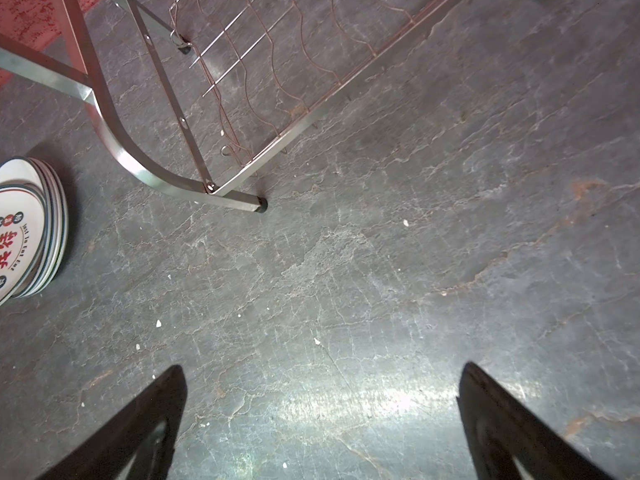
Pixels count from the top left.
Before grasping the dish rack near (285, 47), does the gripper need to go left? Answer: Yes
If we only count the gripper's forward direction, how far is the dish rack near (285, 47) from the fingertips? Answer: Roughly 12 inches.
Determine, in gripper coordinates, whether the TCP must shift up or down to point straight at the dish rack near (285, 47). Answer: Up.
